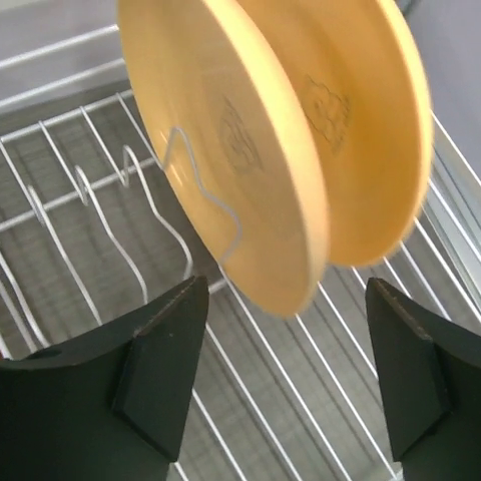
Question: What distance is the pale yellow plate at (347, 52) from the robot's fingertips? Answer in a sentence.
Answer: Measured from the fingertips, the pale yellow plate at (347, 52) is 128 mm away.

